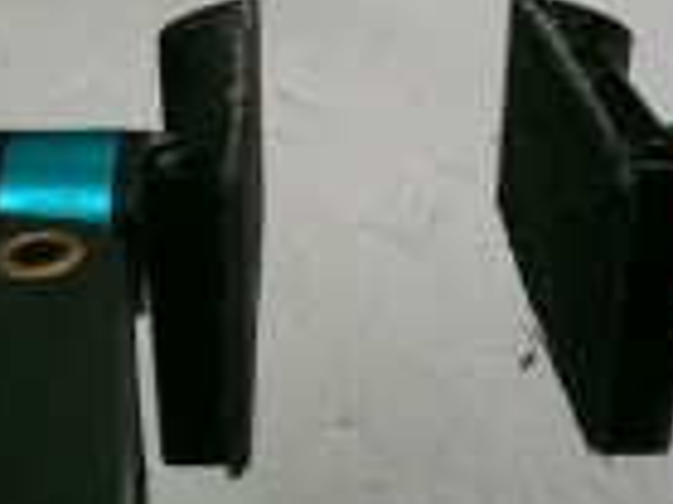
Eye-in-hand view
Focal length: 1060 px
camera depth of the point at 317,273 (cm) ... 19.1
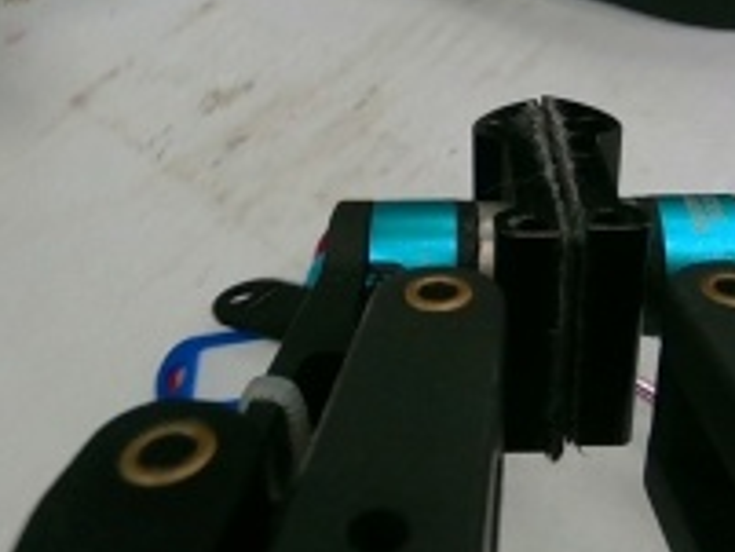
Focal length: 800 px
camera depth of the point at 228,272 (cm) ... 24.1
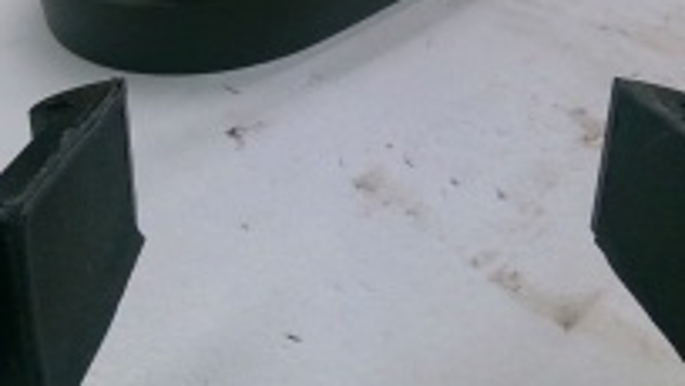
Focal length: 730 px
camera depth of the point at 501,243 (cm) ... 20.5
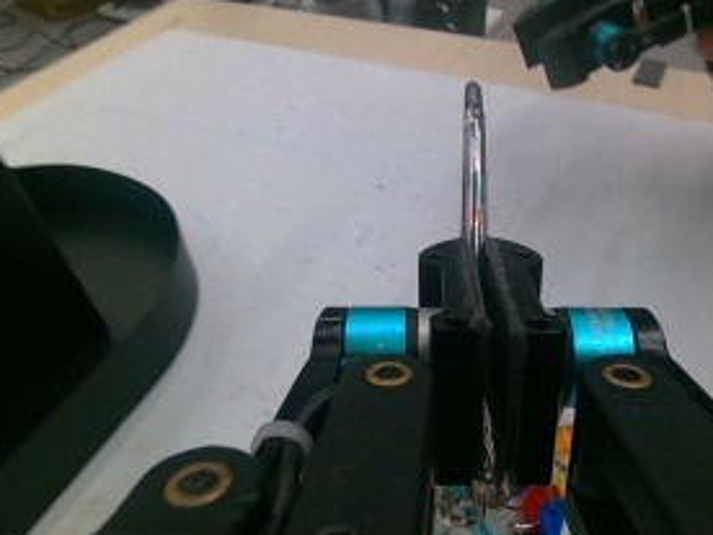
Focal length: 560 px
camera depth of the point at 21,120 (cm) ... 39.0
